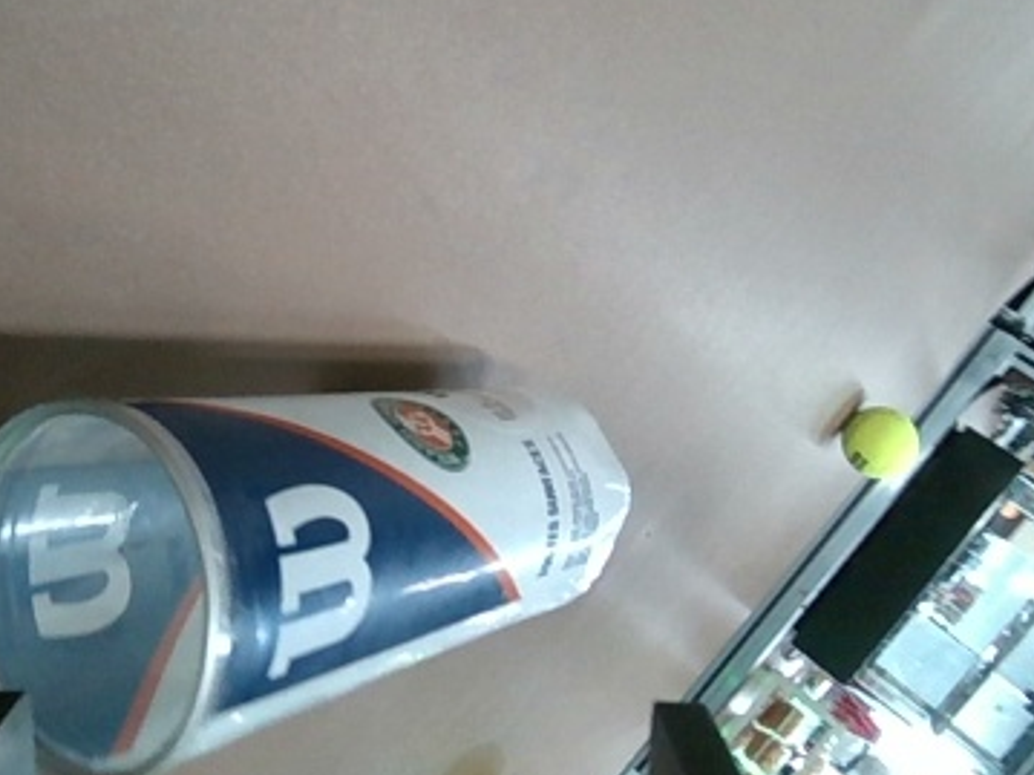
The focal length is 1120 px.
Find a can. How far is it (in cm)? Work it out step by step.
Pixel: (93, 580)
Edges: (284, 399), (292, 713)
Span in pixels = sqrt((292 - 284)**2 + (713 - 399)**2) = 314 px
True span ~ 6.9 cm
Distance from the camera = focal length * true span / span in pixels = 1120 * 6.9 / 314 = 24.6 cm
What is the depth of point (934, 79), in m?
0.579
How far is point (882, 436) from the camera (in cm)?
105.1
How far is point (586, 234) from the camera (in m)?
0.383
